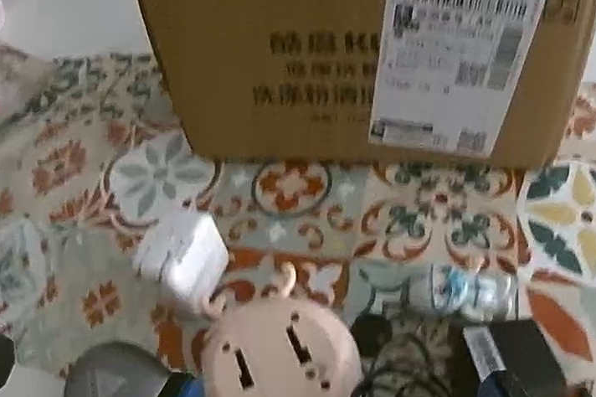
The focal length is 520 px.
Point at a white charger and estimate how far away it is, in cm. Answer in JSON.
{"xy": [183, 257], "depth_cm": 24.0}
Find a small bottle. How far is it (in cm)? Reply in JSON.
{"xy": [459, 295], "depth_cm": 24.5}
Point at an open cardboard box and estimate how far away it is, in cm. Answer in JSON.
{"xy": [374, 38], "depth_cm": 24.4}
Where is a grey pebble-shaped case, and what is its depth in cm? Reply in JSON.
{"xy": [106, 391], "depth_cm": 22.0}
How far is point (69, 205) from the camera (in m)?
0.325
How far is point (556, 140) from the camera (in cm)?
28.6
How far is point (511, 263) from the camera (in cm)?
27.7
